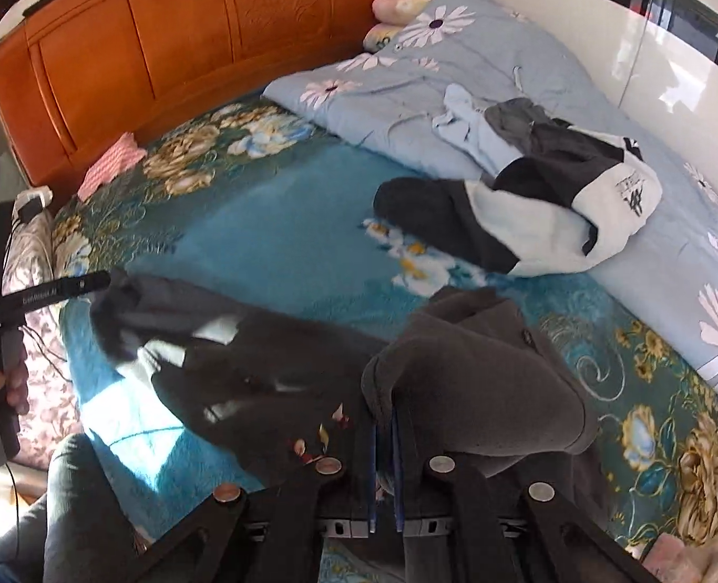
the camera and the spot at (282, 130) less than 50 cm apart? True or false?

False

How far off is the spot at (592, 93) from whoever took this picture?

Somewhere near 75.7 cm.

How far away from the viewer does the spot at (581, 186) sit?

Depth: 32.6 cm.

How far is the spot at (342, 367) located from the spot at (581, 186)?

Estimated: 36.9 cm.

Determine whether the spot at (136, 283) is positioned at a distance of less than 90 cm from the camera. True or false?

True

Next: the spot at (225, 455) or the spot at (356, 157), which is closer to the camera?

The spot at (225, 455) is in front.

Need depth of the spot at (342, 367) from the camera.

Maybe 29.1 cm.

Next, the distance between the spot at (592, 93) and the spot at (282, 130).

105.3 cm or so.

